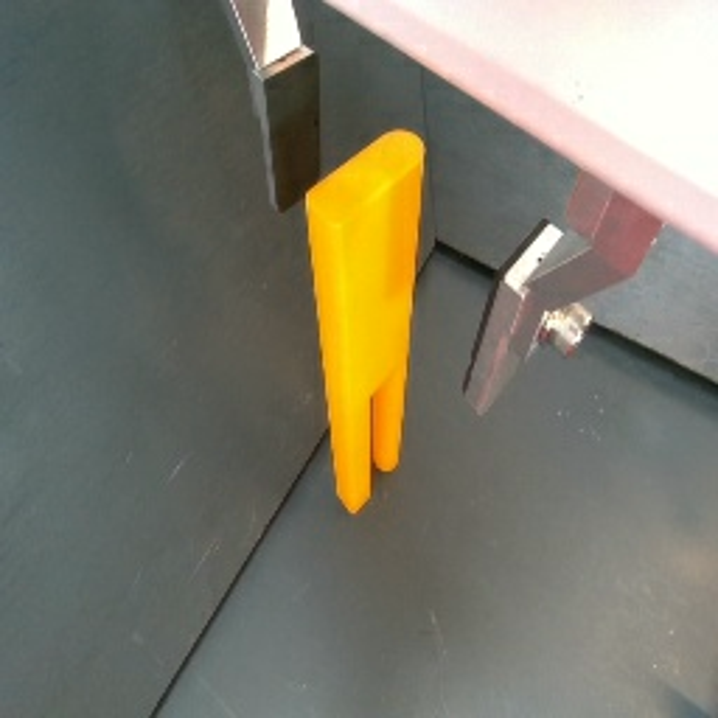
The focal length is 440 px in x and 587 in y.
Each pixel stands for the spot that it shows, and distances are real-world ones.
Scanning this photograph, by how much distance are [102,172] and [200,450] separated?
102 millimetres

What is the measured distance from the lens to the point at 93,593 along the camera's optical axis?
0.18m

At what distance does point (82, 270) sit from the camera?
0.18 metres

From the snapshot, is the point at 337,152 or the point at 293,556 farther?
the point at 337,152

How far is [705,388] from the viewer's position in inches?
10.39

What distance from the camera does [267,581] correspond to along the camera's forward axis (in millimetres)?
223

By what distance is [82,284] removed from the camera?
7.20 inches

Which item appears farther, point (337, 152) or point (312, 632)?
point (337, 152)

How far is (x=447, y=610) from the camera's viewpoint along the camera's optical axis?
0.21 meters

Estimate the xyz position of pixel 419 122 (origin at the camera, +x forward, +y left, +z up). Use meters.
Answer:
(0.312, -0.049, 0.128)

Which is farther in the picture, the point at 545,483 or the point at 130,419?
the point at 545,483

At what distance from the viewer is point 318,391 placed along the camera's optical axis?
25.1cm

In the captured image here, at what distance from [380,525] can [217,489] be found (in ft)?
0.28

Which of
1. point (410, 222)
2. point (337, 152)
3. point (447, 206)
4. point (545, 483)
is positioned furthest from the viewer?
point (447, 206)

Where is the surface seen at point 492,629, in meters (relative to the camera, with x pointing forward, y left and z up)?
(0.209, -0.068, -0.096)

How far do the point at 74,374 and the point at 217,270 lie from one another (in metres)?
0.07

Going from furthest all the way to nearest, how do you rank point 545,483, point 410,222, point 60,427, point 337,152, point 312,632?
1. point 337,152
2. point 545,483
3. point 312,632
4. point 60,427
5. point 410,222

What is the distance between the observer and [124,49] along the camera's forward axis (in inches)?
7.76

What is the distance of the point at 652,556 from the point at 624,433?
5.4cm

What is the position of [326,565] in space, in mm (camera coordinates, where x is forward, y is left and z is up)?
(226, 12, -79)

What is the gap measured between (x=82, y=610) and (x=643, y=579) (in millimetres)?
259

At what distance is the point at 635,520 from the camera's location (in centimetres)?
23.0

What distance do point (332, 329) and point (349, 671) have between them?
12.9 cm
